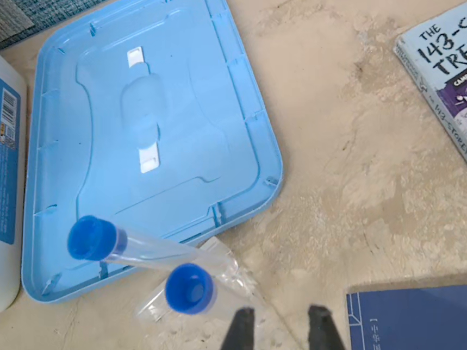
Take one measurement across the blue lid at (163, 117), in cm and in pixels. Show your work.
Actual span ~ 25.0 cm
Edge pixels: (26, 179), (254, 78)
Span in pixels = sqrt((254 - 26)**2 + (179 - 78)**2) = 249 px
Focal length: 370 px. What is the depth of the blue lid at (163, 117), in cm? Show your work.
Distance = focal length * actual span / span in pixels = 370 * 25.0 / 249 = 37.1 cm
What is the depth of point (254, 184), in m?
0.322
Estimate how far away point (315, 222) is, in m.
0.298
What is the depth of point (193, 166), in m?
0.344
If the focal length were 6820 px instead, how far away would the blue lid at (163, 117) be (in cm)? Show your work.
Distance = focal length * actual span / span in pixels = 6820 * 25.0 / 249 = 684.7 cm
